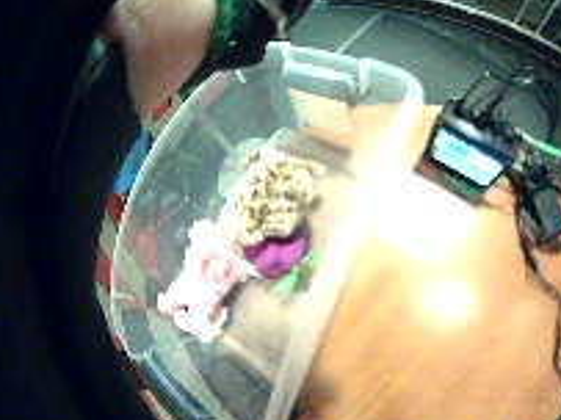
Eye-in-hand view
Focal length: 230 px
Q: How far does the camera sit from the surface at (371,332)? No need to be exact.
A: 0.29 meters
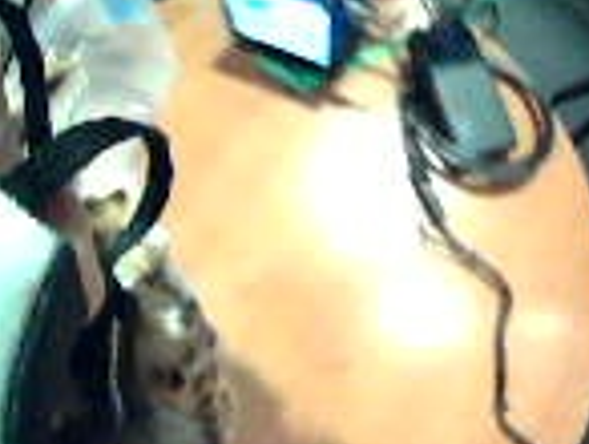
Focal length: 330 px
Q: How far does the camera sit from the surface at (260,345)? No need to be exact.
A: 0.26 meters
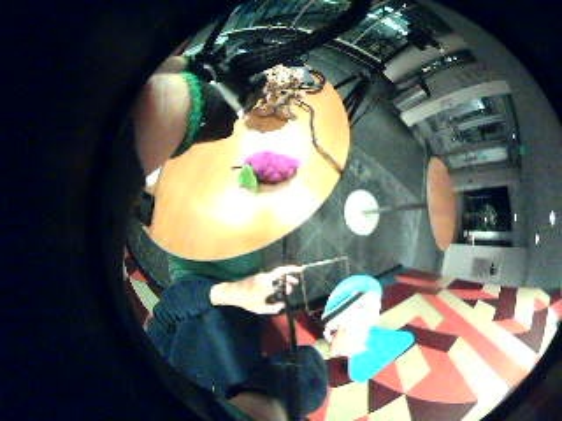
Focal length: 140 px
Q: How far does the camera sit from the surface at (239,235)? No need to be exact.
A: 0.28 meters
